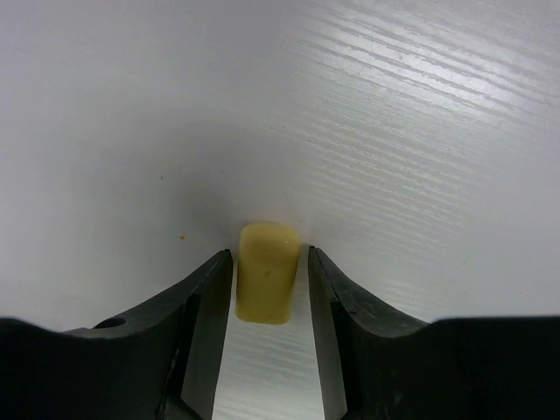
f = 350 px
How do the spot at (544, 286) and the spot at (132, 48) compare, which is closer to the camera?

spot at (132, 48)

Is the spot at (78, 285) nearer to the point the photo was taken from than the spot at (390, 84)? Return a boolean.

False

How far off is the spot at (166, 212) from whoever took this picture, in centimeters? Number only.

15.2

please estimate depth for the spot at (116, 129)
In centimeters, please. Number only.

14.3

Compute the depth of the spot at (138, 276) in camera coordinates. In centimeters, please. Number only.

16.0

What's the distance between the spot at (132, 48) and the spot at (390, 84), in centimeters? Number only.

10.3

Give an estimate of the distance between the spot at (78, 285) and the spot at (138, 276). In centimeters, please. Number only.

3.0

